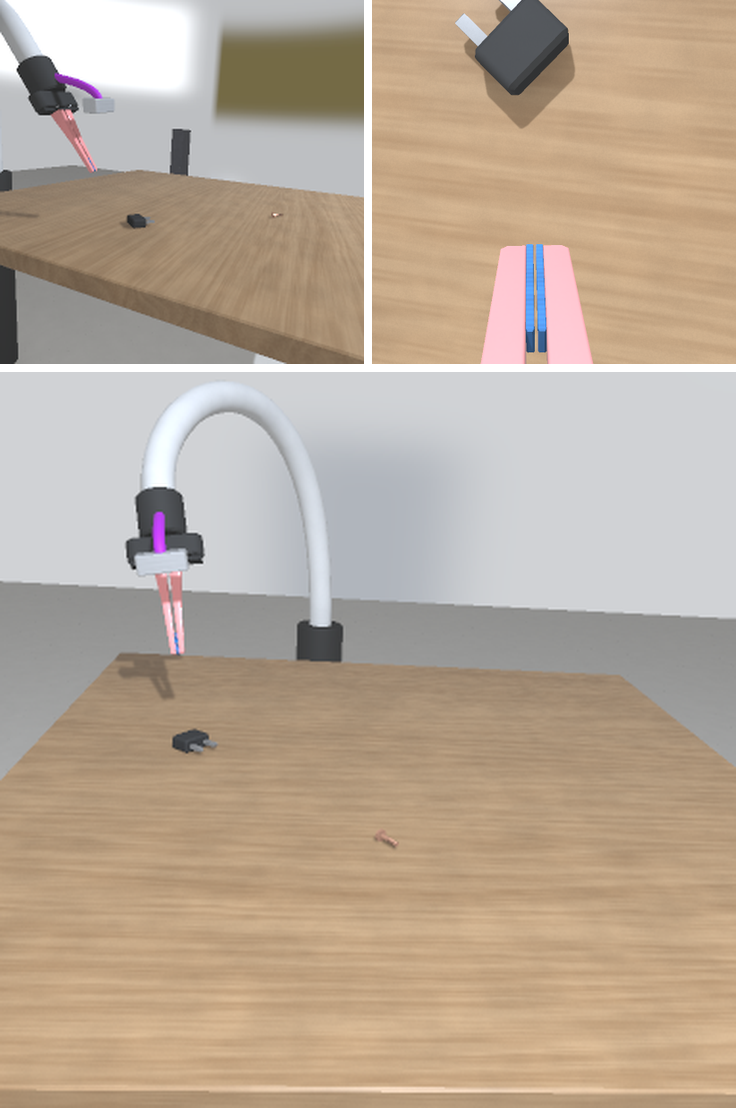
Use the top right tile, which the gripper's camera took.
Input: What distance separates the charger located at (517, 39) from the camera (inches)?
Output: Approx. 7.1 in
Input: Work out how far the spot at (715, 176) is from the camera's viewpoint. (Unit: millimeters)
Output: Approx. 191 mm
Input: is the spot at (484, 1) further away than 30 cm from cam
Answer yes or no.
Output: No
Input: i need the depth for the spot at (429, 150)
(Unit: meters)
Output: Approx. 0.202 m
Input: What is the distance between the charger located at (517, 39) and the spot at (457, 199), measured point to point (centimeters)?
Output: Approx. 8.0 cm
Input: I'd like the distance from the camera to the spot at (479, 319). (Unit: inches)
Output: Approx. 7.9 in
